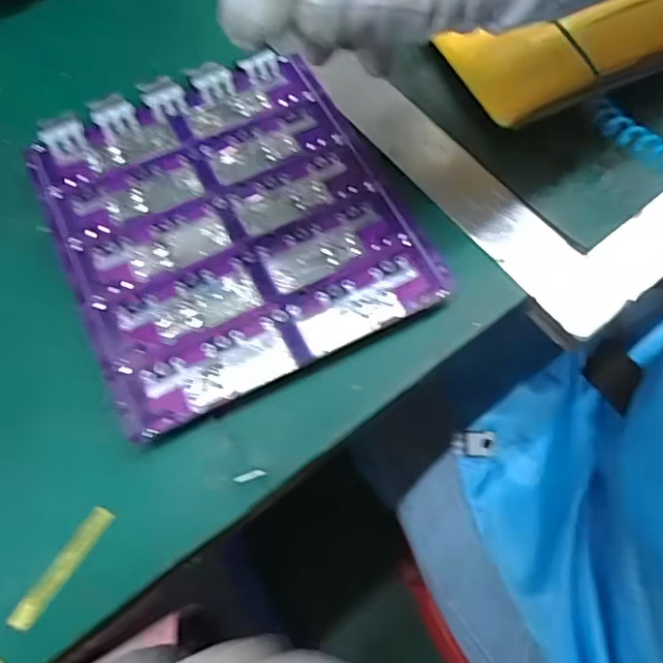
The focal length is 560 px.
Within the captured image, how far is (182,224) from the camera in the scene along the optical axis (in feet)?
0.716

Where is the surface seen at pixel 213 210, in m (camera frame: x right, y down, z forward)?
(-0.046, -0.047, 0.220)

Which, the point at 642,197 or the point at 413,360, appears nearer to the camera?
the point at 413,360

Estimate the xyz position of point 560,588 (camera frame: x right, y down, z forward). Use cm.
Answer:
(12.1, 13.5, 29.6)

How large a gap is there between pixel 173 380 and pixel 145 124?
119mm

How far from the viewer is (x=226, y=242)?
8.45 inches

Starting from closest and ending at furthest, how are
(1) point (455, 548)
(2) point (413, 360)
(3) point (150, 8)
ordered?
(2) point (413, 360) → (3) point (150, 8) → (1) point (455, 548)

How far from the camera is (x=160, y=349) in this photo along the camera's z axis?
19.7 cm

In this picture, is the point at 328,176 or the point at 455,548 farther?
the point at 455,548

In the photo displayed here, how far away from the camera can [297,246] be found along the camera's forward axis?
21.5cm

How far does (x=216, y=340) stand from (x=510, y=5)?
0.134 meters

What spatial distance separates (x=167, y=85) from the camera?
24.2cm

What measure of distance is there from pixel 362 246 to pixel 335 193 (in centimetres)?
2.7

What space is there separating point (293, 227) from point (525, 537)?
0.224 metres

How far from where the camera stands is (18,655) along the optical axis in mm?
169

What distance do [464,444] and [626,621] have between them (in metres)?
0.121

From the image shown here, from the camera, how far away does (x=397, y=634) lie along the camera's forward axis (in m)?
0.788

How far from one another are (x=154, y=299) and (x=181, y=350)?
0.076 ft

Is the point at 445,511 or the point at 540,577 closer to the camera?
the point at 540,577

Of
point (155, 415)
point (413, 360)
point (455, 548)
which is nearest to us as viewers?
point (155, 415)

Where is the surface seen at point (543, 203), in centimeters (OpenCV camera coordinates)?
(9.0, -5.5, 24.0)

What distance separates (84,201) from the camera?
0.732ft

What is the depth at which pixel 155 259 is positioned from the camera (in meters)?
0.212
